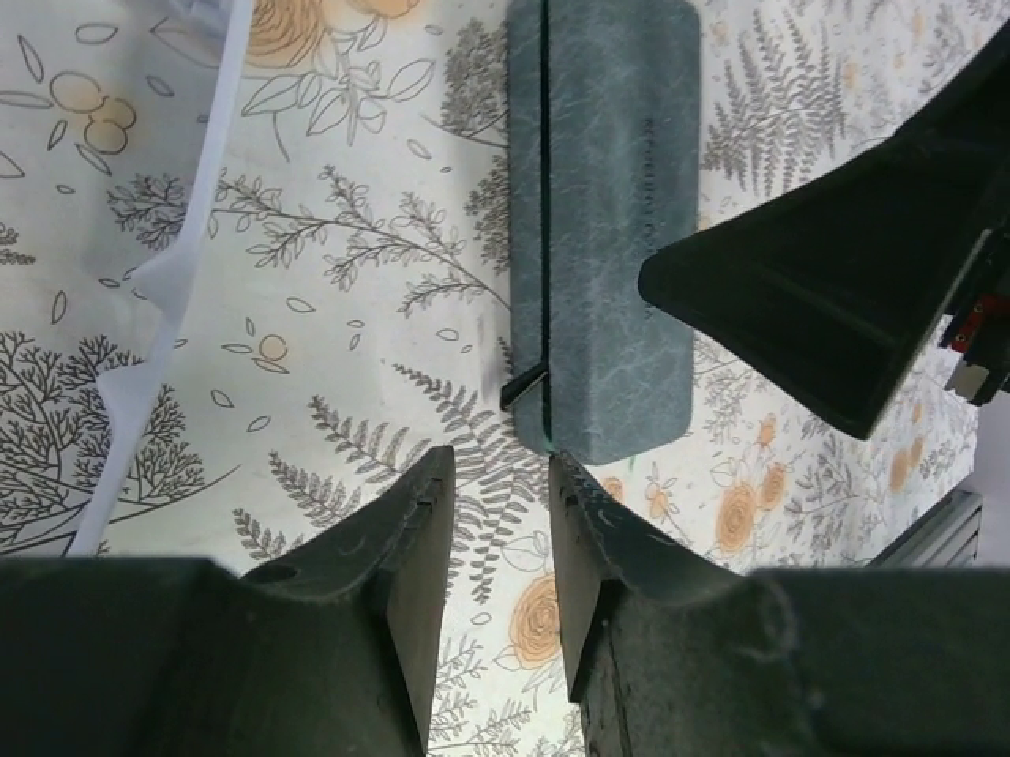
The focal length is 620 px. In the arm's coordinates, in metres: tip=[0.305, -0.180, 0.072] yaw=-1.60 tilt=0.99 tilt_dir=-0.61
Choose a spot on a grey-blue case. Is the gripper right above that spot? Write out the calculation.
Grey-blue case: pixel (605, 71)
Spot straight below the gripper: (378, 429)
Error right in the image ≈ 0.054 m
Error up in the image ≈ 0.111 m
Image right, in the arm's axes = (cos(yaw), sin(yaw)) = (cos(-1.60), sin(-1.60)) = (-0.029, -1.000)
Image up, in the arm's axes = (-sin(yaw), cos(yaw)) = (1.000, -0.029)
Move = error right · image right + error up · image up = 0.054 · (-0.029, -1.000) + 0.111 · (1.000, -0.029) = (0.109, -0.057) m
Goal = tip + move = (0.305, -0.180) + (0.109, -0.057) = (0.414, -0.237) m
Distance to move = √(0.109² + (-0.057)²) = 0.123 m
Lined up (within 0.02 m)? 0.123 ≥ 0.02, so no
